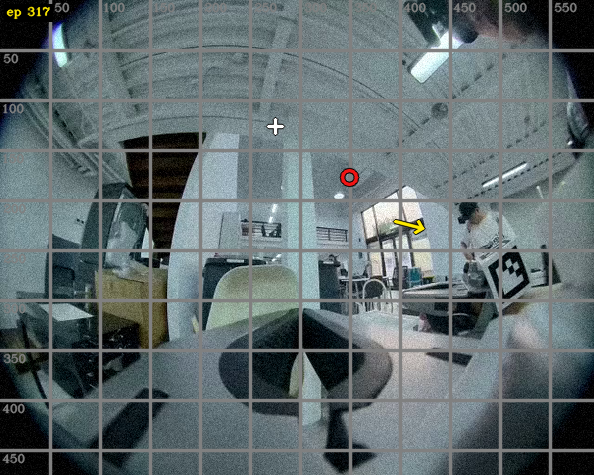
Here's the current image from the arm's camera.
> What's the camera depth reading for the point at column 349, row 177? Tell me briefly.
506 cm from the camera.
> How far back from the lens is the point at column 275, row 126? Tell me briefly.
About 124 cm from the camera.
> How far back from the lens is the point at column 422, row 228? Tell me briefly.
Close to 417 cm.
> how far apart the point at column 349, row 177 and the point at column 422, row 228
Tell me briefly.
I'd say 341 cm.
